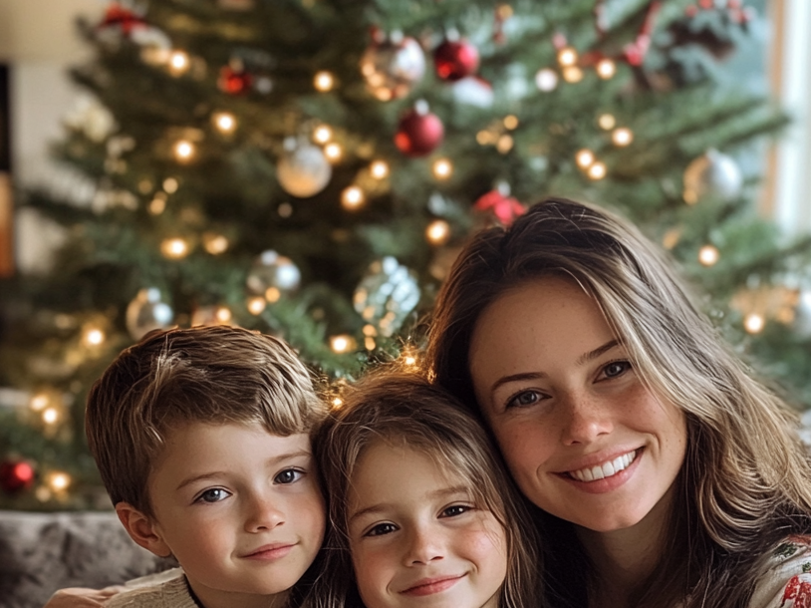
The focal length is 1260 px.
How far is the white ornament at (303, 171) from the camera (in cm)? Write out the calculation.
Endpoints: (302, 138), (302, 197)
Real size ≈ 10.6 cm
Size in the image = 197 - 138 = 59 px
Distance = focal length × real size / size in the image = 1260 × 10.6 / 59 = 226.4 cm
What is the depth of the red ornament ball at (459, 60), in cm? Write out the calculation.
Endpoints: (433, 60), (479, 60)
Real size ≈ 8.3 cm
Size in the image = 479 - 433 = 46 px
Distance = focal length × real size / size in the image = 1260 × 8.3 / 46 = 227.3 cm
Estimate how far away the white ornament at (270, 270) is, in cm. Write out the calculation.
Endpoints: (246, 278), (300, 278)
Real size ≈ 9.6 cm
Size in the image = 300 - 246 = 54 px
Distance = focal length × real size / size in the image = 1260 × 9.6 / 54 = 224.0 cm
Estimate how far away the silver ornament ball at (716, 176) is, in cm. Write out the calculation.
Endpoints: (683, 178), (743, 179)
Real size ≈ 12.0 cm
Size in the image = √((743 - 683)² + (179 - 178)²) = 60 px
Distance = focal length × real size / size in the image = 1260 × 12.0 / 60 = 252.0 cm
